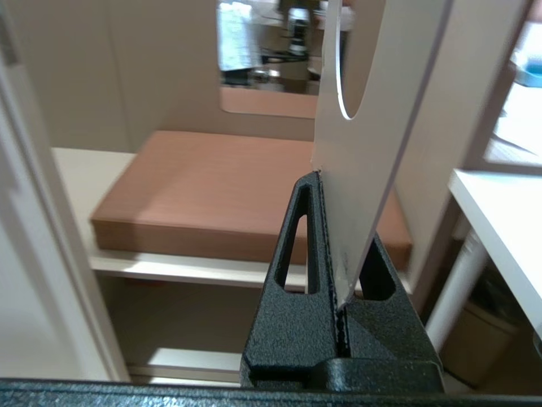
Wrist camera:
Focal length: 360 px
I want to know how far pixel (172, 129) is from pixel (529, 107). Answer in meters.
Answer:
0.959 m
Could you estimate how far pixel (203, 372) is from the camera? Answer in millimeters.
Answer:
1022 mm
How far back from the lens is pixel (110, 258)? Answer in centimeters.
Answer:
81.9 cm
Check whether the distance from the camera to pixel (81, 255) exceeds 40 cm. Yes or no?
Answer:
yes
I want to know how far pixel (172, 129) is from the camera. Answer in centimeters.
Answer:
114.7 cm
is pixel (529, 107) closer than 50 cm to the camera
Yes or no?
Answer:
no
